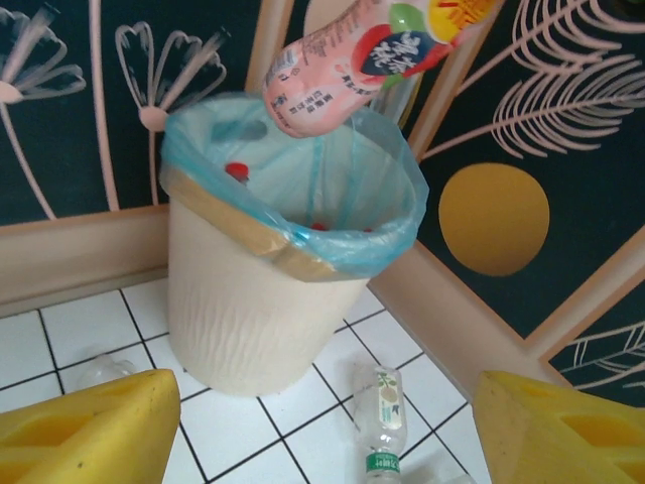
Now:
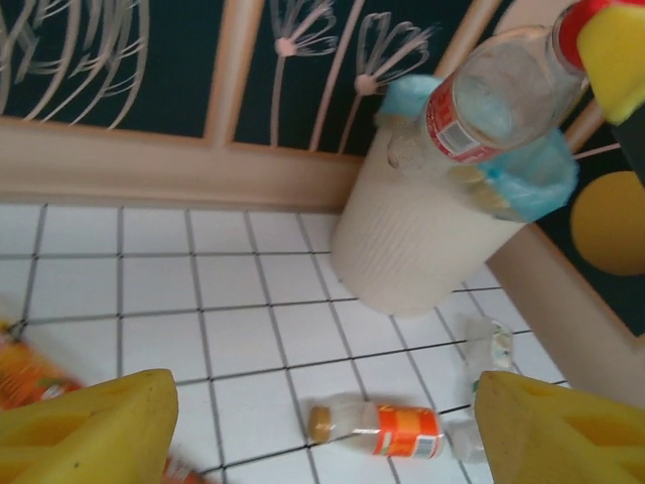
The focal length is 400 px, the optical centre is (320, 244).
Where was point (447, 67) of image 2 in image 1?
[258, 78]
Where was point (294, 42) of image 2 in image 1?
[13, 83]
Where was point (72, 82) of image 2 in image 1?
out of view
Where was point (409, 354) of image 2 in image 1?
[285, 443]
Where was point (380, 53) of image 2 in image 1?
[158, 77]
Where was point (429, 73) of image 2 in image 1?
[237, 89]
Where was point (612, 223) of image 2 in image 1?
[479, 221]
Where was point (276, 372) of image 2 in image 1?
out of view
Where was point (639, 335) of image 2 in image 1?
[526, 336]
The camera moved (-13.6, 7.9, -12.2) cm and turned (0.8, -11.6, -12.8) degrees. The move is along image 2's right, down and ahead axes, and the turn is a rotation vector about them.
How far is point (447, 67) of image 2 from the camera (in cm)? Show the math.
In image 1: (258, 78)
Lens distortion: small
Corrected for the turn = (258, 78) rotated by (-0.8, 11.6, 12.8) degrees = (376, 84)
Parallax in x = 376 - 447 = -71 px
Pixels from centre = 376 - 320 = 56 px
Depth = (focal length * move right - pixels from centre * move ahead) / parallax = (400 * (-13.6) - 56 * (-12.2)) / (-71) = (-5440 - (-683.2)) / (-71) = -4756.8 / (-71) = 67.0 cm
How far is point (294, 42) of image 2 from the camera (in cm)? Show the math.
In image 1: (13, 83)
Lens distortion: small
Corrected for the turn = (13, 83) rotated by (-0.8, 11.6, 12.8) degrees = (162, 59)
Parallax in x = 162 - 294 = -132 px
Pixels from centre = 162 - 320 = -158 px
Depth = (focal length * move right - pixels from centre * move ahead) / parallax = (400 * (-13.6) - (-158) * (-12.2)) / (-132) = (-5440 - 1927.6) / (-132) = -7367.6 / (-132) = 55.8 cm
